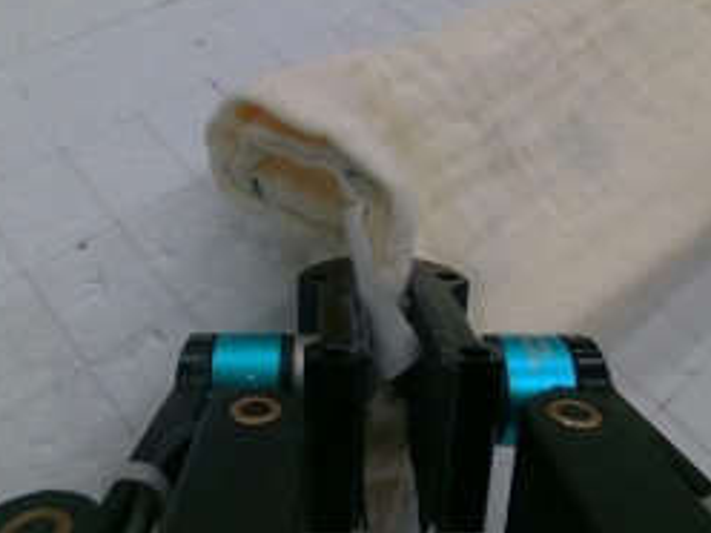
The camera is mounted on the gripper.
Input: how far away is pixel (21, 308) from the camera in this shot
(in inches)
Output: 4.4 in
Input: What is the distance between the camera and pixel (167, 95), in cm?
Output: 14.6 cm
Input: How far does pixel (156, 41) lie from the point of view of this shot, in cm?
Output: 15.6 cm
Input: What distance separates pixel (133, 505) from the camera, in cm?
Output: 6.1 cm
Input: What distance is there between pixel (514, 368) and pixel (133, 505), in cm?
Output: 5.0 cm
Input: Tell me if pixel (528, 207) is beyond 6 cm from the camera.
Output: yep
